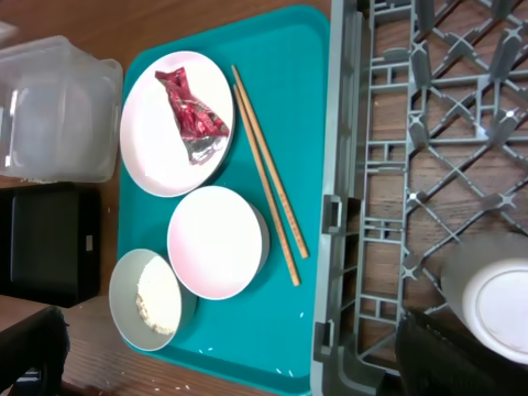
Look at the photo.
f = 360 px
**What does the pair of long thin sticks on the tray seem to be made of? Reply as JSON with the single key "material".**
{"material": "wood"}

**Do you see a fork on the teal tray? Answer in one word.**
No

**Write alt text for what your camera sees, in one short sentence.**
A teal tray with a plate, bowls and chopsticks sits on a wooden surface beside a grey crate.

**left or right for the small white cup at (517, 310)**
Right for the small white cup at (517, 310).

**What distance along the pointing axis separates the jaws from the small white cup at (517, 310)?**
About 0.076 meters.

